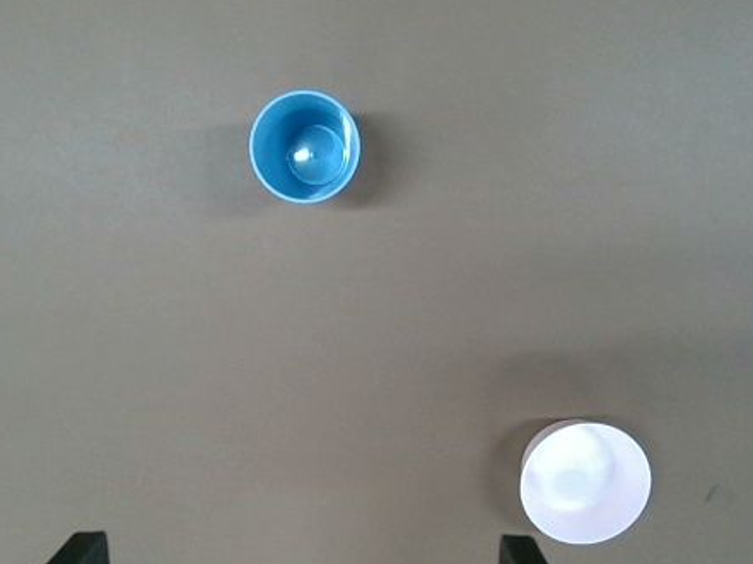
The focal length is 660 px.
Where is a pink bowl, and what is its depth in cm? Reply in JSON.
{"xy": [584, 479], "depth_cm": 63.3}
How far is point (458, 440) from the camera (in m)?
0.637
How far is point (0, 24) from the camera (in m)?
0.579
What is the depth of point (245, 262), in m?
0.612
